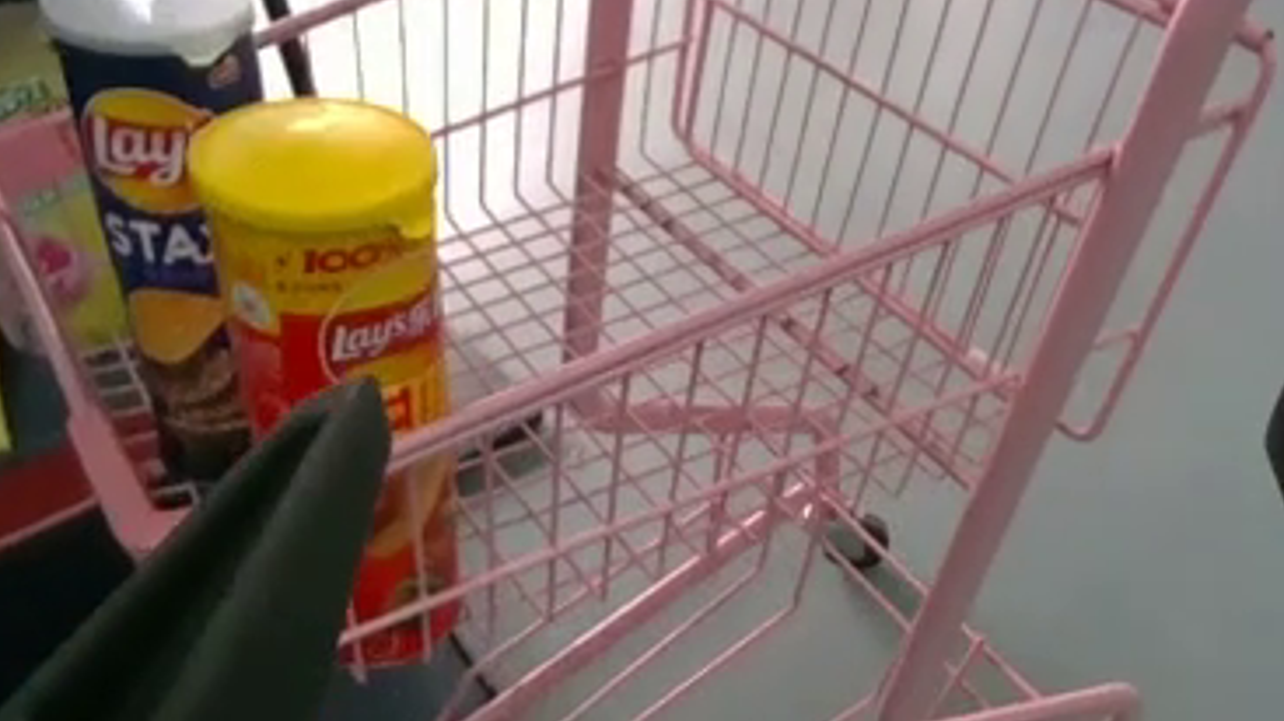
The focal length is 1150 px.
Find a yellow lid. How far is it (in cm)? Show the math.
Pixel: (306, 162)
Opposite edges: (190, 161), (434, 169)
Span in the image = sqrt((434 - 190)**2 + (169 - 161)**2) = 244 px
Real span ~ 6.4 cm
Depth = focal length * real span / span in the image = 1150 * 6.4 / 244 = 30.2 cm
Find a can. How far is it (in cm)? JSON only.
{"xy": [145, 22], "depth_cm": 38.5}
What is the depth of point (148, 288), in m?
0.441
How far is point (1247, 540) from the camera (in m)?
1.271
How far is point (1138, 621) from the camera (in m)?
1.196
